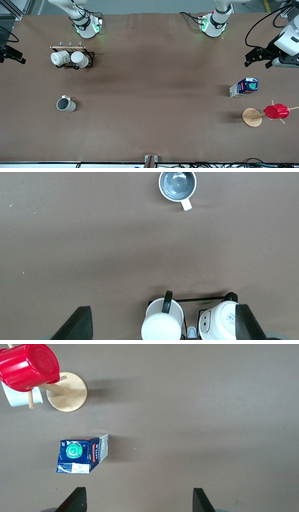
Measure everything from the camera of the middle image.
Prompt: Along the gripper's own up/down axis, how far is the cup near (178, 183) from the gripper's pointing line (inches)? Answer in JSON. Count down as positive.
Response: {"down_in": -4.0}

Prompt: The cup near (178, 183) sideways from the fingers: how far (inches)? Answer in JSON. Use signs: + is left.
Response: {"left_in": -0.4}

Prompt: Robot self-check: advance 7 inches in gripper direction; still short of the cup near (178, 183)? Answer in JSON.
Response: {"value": true}

